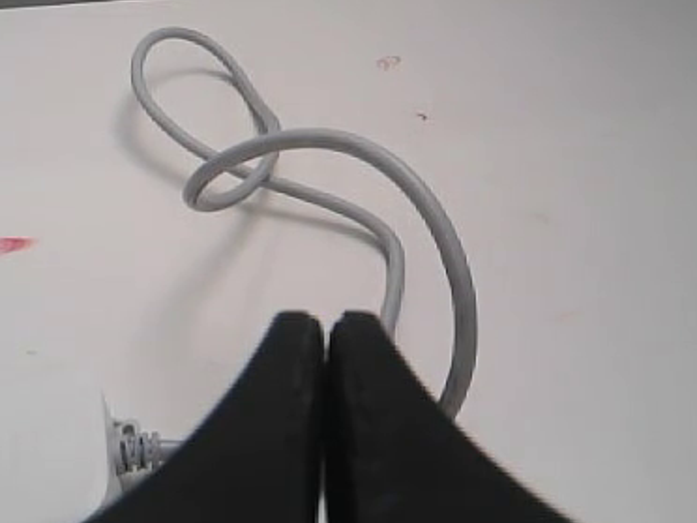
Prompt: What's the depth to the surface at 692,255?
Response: 41.4 cm

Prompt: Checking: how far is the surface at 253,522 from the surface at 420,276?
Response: 34.4 cm

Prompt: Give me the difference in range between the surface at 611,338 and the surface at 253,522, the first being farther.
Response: 30.9 cm

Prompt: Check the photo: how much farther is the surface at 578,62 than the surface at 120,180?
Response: 7.4 cm

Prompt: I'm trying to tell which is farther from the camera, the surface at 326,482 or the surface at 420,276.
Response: The surface at 420,276

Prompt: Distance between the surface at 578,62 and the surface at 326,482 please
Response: 48.7 cm

